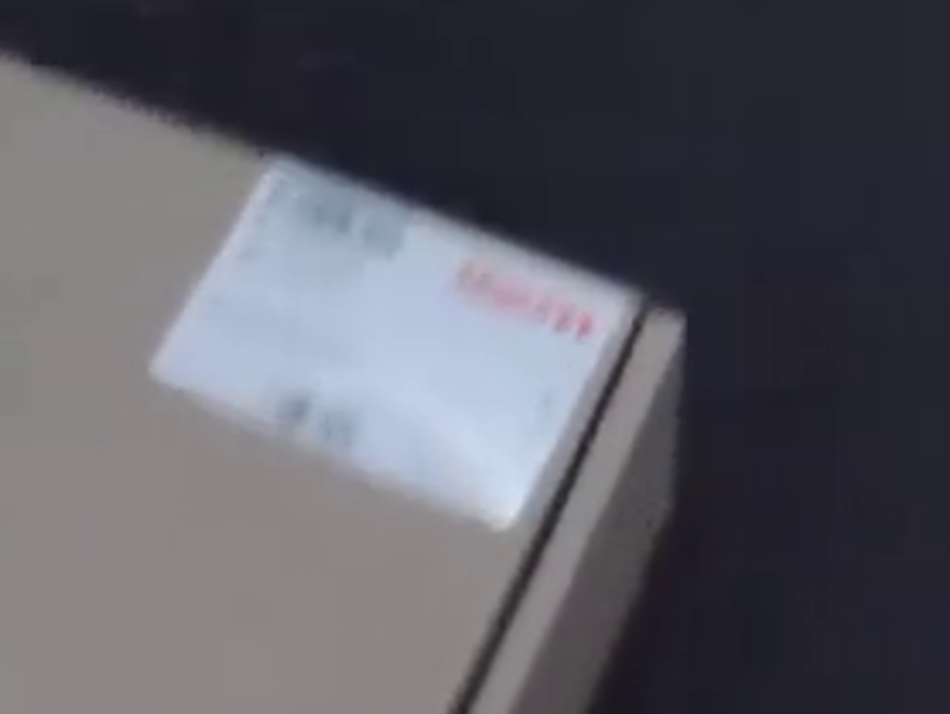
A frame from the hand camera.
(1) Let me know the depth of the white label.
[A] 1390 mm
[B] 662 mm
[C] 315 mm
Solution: C
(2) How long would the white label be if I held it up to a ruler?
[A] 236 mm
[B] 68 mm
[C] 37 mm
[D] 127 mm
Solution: B
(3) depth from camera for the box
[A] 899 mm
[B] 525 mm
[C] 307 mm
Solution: C
